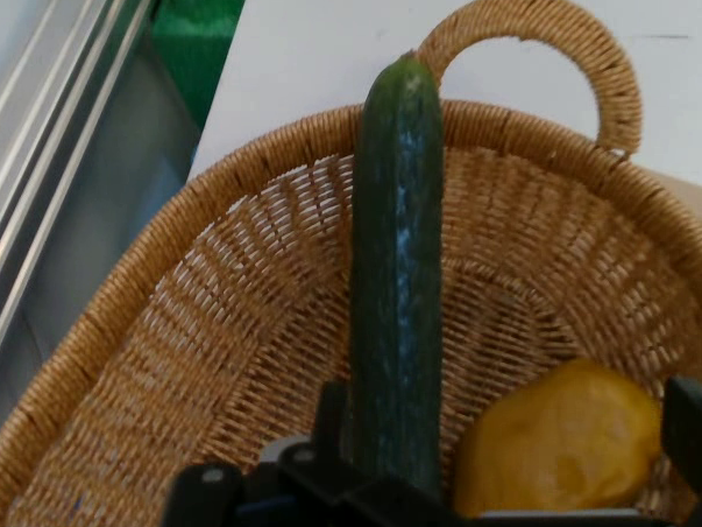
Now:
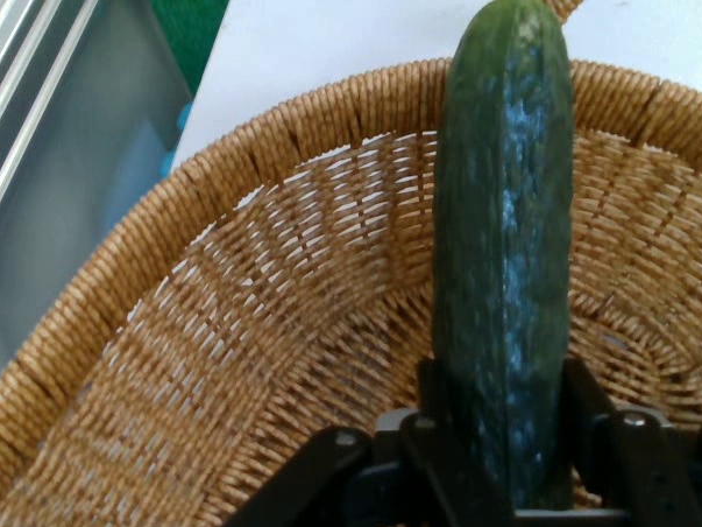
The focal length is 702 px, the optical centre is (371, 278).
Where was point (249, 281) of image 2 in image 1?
[240, 265]
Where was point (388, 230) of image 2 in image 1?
[341, 225]
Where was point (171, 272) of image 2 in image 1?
[184, 257]
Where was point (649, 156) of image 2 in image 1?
[512, 163]
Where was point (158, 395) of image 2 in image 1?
[179, 345]
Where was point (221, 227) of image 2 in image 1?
[218, 226]
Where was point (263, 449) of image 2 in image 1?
[254, 382]
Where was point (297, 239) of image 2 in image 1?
[274, 234]
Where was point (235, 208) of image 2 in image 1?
[227, 212]
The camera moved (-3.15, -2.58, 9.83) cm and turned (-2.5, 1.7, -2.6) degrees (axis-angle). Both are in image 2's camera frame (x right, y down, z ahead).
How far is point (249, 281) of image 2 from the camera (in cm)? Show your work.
In image 1: (240, 265)
Lens distortion: small
With the camera's turn undone = (240, 265) rotated by (2.5, -1.7, 2.6) degrees = (219, 228)
Parallax in y = 228 − 281 = -53 px
Pixels from centre = 228 − 278 = -50 px
Depth = (focal length × move down − pixels from centre × move ahead) ÷ parallax = (702 × (-2.58) − (-50) × 9.83) ÷ (-53) = (-1811.16 − (-491.5)) ÷ (-53) = -1319.66 ÷ (-53) = 24.9 cm
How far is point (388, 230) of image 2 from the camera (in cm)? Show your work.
In image 1: (341, 225)
Lens distortion: small
With the camera's turn undone = (341, 225) rotated by (2.5, -1.7, 2.6) degrees = (323, 192)
Parallax in x = 323 − 388 = -65 px
Pixels from centre = 323 − 371 = -48 px
Depth = (focal length × move right − pixels from centre × move ahead) ÷ parallax = (702 × (-3.15) − (-48) × 9.83) ÷ (-65) = (-2211.3 − (-471.84)) ÷ (-65) = -1739.46 ÷ (-65) = 26.8 cm
